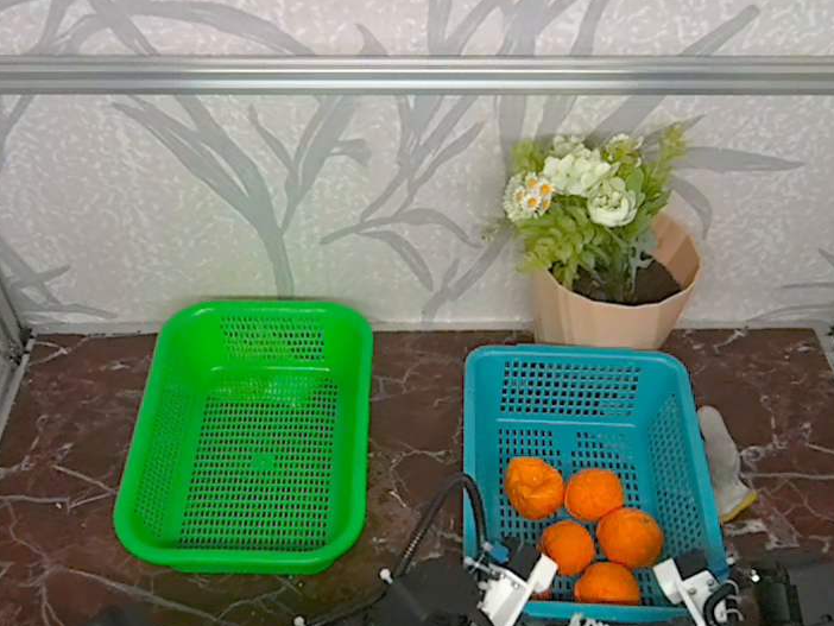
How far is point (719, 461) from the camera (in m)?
1.07
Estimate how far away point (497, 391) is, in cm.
108.9
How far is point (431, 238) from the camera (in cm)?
116.5
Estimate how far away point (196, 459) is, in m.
1.08
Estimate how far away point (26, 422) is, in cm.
113.4
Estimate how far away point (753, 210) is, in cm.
113.5
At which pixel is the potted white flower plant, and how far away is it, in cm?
(593, 239), 93.6 cm
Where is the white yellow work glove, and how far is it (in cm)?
(733, 494), 104.7 cm
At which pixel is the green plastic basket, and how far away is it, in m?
(246, 443), 1.093 m
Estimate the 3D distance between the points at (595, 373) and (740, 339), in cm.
29.3
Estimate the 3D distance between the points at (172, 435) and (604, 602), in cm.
54.1
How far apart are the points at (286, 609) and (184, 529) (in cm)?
16.3
